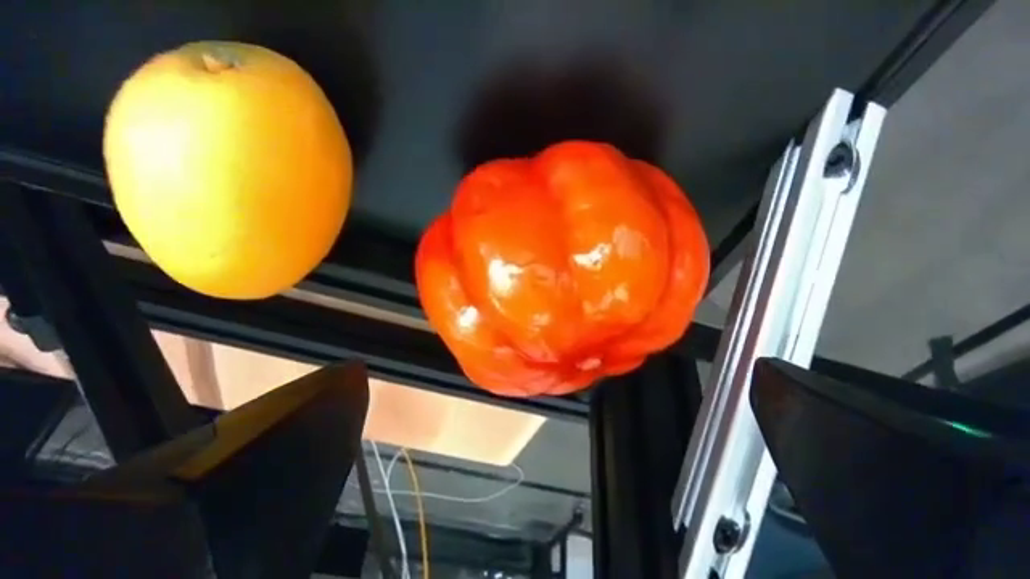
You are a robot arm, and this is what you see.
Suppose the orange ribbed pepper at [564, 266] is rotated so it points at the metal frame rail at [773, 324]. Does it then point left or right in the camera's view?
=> right
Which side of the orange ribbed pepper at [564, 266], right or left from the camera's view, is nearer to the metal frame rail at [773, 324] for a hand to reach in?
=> right
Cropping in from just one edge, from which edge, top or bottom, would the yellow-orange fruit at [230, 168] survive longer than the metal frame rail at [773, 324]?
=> bottom
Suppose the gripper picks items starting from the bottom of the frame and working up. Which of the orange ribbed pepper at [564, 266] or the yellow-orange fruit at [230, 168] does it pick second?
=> the yellow-orange fruit
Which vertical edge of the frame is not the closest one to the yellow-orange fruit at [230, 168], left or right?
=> right
